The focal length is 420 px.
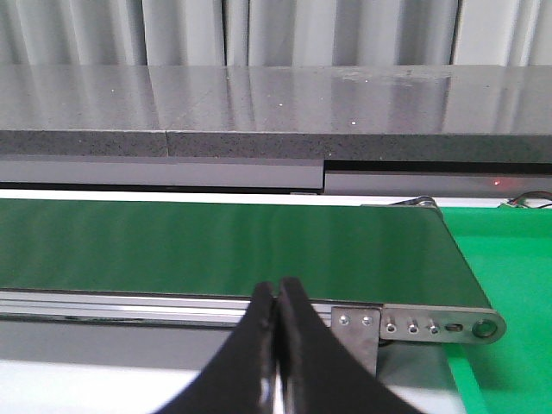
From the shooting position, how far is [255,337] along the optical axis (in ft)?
0.27

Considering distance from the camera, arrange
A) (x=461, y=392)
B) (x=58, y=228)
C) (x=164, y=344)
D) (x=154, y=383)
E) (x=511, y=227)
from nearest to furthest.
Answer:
(x=461, y=392) < (x=154, y=383) < (x=164, y=344) < (x=58, y=228) < (x=511, y=227)

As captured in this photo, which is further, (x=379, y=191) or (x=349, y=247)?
(x=379, y=191)

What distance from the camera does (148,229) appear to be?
392 millimetres

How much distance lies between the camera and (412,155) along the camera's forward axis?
0.58 metres

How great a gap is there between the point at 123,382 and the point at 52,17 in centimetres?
119.2

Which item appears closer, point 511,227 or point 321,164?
point 511,227

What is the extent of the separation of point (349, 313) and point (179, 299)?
0.12 meters

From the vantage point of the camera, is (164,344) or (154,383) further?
(164,344)

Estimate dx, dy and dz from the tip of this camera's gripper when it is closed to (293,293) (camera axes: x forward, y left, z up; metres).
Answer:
(-0.014, -0.002, 0.009)

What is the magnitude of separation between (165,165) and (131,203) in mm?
191

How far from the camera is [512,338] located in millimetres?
354

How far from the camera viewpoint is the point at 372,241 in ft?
1.21

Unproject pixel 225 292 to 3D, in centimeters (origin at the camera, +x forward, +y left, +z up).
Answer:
(30.7, 3.5, -6.9)

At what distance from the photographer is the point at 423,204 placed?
43.2 centimetres

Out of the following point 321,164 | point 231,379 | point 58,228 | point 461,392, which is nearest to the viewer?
point 231,379

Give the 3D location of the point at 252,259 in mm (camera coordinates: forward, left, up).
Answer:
(346, 17, -51)

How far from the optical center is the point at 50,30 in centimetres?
120.7

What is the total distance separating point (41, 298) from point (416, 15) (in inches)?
43.39

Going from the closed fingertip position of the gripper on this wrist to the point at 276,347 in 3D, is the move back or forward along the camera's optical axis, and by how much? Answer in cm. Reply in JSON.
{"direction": "back", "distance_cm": 3.0}

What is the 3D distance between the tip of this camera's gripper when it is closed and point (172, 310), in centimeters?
21.2

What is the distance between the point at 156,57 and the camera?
120.1 centimetres

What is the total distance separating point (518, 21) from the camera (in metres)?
1.08

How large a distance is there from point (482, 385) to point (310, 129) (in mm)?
378

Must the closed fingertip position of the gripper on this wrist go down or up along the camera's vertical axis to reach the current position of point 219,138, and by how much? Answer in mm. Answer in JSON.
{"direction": "up", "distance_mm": 113}

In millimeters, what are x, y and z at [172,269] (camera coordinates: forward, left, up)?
(334, 79, -57)

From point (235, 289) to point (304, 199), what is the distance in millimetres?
315
